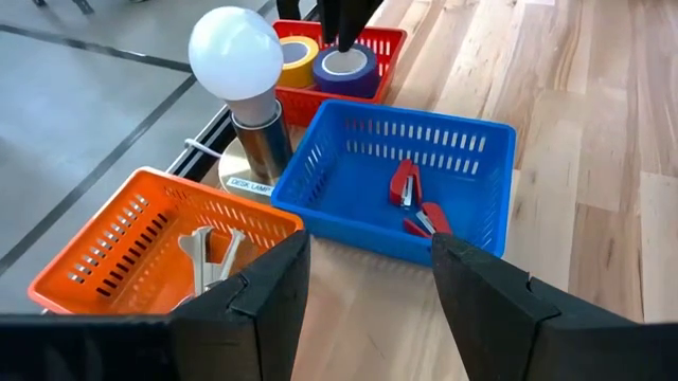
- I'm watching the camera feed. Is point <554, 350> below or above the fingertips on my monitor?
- Below.
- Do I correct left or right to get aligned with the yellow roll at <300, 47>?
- Left.
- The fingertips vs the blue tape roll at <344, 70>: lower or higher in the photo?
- Lower.
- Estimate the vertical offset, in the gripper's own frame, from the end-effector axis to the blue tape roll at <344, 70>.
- 5.5 cm up.
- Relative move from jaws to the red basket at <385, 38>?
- 3.4 cm right, 8.6 cm up and 29.0 cm forward.
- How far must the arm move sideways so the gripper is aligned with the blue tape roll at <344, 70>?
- 0.8 cm left.
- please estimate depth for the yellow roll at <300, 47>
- About 35.4 cm.
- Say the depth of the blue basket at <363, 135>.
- About 30.6 cm.
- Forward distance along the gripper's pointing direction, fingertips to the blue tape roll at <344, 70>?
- About 25.0 cm.
